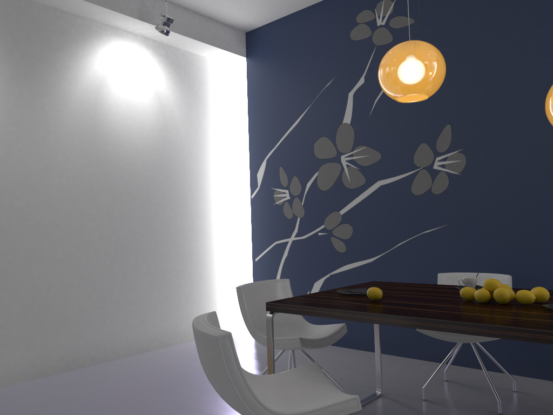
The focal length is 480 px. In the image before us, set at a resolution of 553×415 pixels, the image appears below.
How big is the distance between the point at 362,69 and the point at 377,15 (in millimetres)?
503

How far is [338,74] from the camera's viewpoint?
15.6 feet

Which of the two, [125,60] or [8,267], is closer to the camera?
[8,267]

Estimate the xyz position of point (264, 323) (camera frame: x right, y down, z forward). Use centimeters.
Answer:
(-8, 79, 325)

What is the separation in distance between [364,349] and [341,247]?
3.22 feet

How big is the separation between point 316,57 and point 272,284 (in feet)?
8.57

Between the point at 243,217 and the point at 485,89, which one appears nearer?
the point at 485,89

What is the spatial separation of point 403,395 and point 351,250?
5.25ft

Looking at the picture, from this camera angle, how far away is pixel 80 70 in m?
4.40

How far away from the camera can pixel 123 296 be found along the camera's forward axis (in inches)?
181

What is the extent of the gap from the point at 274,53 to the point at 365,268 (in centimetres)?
258

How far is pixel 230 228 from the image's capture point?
5.70 m

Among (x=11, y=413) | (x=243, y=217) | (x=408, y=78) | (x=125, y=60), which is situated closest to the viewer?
(x=408, y=78)

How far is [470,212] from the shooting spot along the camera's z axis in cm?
389

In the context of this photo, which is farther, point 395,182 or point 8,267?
point 395,182

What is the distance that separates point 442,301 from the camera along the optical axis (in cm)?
239

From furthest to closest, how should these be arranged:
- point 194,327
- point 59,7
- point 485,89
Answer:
point 59,7 → point 485,89 → point 194,327

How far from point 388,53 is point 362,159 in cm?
206

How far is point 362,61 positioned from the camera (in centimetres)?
459

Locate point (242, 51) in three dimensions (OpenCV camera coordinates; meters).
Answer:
(-0.40, -1.82, 5.59)

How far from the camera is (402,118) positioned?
431cm

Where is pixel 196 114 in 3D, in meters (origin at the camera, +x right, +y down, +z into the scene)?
(-0.90, -1.05, 5.41)

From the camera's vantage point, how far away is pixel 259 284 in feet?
11.1
